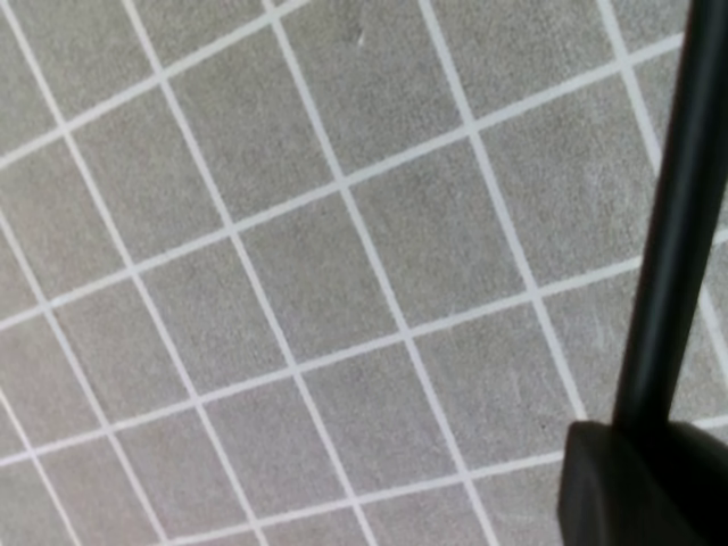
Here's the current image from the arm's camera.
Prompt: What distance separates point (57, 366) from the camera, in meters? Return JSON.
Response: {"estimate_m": 0.252}

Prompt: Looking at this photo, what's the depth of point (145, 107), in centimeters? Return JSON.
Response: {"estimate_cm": 21.3}

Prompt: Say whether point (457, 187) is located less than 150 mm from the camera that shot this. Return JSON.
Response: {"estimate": false}

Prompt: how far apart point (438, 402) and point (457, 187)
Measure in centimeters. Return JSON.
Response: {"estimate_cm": 6.6}

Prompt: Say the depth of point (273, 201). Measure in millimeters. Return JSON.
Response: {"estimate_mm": 210}

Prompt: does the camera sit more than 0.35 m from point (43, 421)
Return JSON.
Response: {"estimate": false}

